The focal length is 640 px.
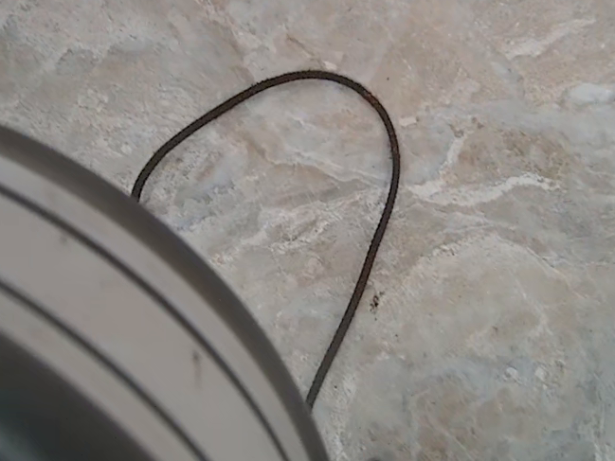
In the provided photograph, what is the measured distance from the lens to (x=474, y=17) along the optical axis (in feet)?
1.286

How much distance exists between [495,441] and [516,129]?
6.46 inches

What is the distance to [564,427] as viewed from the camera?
333mm

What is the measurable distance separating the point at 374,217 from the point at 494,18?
0.155m

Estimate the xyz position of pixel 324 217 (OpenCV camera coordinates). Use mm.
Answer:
(9, -8, 338)

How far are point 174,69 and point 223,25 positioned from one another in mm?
39

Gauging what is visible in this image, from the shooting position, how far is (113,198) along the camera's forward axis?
7.5 cm

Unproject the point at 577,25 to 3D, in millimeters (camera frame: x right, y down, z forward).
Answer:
(180, -128, 407)

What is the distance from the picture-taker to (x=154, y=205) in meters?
0.322

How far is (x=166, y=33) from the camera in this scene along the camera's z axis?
34.9 cm

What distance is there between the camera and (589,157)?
38.0cm

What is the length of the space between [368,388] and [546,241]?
12.9 centimetres

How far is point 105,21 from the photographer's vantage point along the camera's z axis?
0.345 metres

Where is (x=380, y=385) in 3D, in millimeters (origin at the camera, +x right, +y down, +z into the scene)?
(36, 69, 321)

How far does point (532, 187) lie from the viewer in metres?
0.367

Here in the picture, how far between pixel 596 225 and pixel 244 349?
13.47 inches

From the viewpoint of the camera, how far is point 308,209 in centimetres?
33.8

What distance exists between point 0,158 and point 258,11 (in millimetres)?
317
